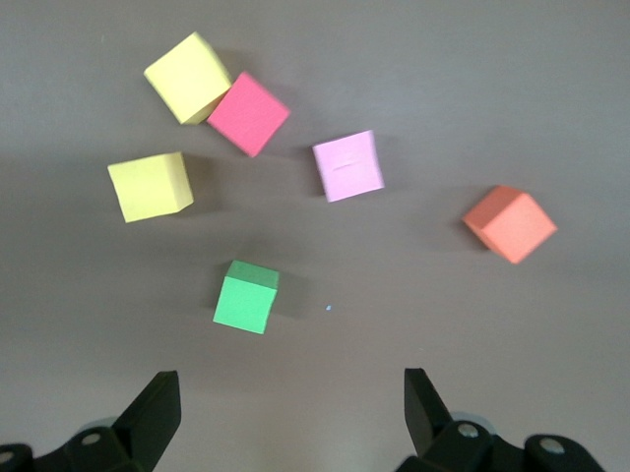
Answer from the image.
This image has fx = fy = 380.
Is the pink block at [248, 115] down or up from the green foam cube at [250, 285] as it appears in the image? up
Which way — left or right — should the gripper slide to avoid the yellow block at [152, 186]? right
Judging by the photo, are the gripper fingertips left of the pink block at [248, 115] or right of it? right
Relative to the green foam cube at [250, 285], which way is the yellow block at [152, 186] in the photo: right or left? left
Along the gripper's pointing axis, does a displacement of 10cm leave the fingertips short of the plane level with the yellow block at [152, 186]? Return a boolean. true
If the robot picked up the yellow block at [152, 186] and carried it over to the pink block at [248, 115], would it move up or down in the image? up
